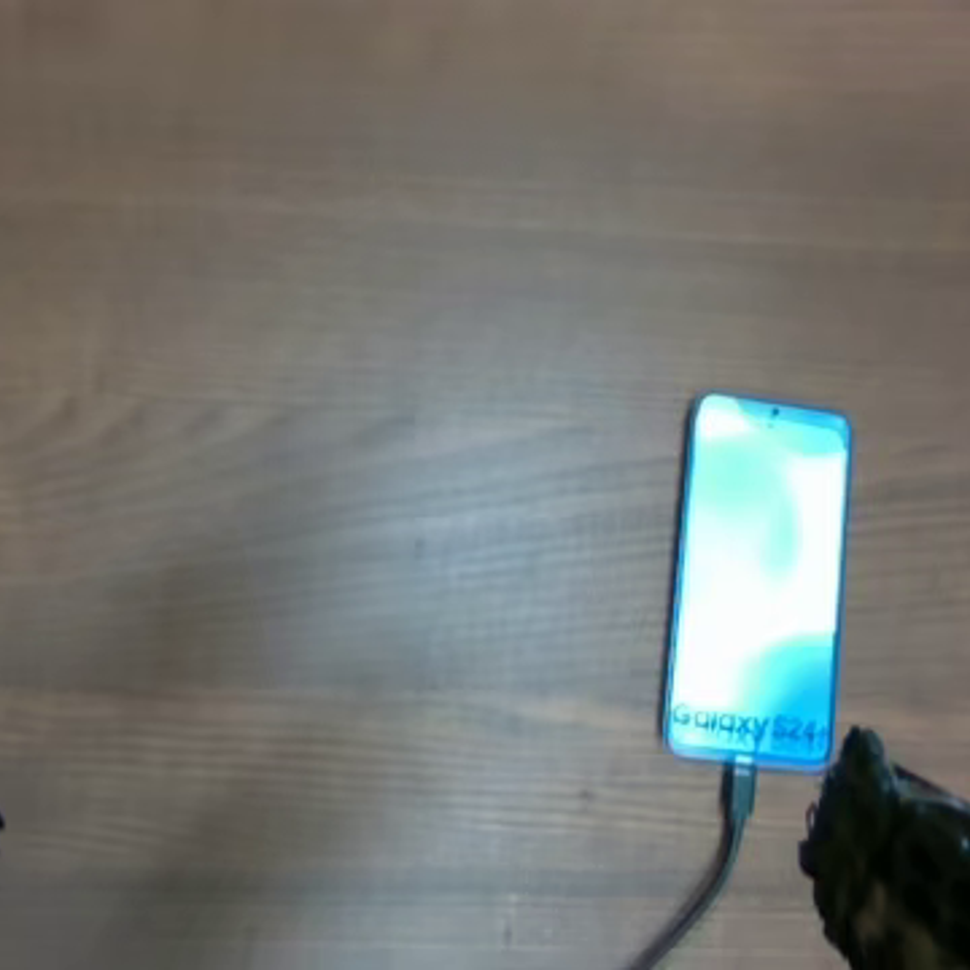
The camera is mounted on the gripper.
the phone, width
(A) 15.7 centimetres (B) 7.7 centimetres (C) 22.5 centimetres (D) 11.0 centimetres
Answer: B
In this picture, how far from the camera is the phone?
(A) 19.1 centimetres (B) 76.8 centimetres (C) 38.3 centimetres (D) 9.6 centimetres
Answer: C
What would a ruler say the phone is, lengthwise?
(A) 15.9 centimetres (B) 26.6 centimetres
Answer: A
